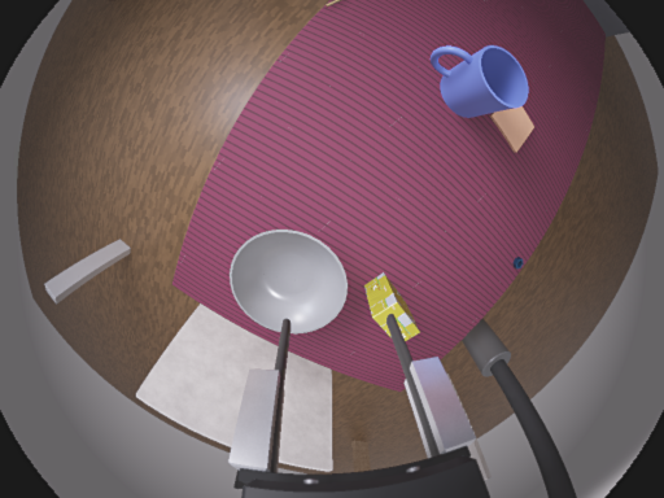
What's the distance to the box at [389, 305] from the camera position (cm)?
It's about 26.3 cm away.
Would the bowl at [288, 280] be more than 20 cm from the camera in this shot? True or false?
True.
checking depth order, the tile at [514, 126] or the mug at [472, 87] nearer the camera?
It looks like the mug is nearer.
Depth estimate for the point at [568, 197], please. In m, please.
The camera is 1.099 m from the point at [568, 197].
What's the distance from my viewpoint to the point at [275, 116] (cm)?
That's 25.3 cm.
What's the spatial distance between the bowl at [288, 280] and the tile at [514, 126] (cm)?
The distance is about 43.0 cm.
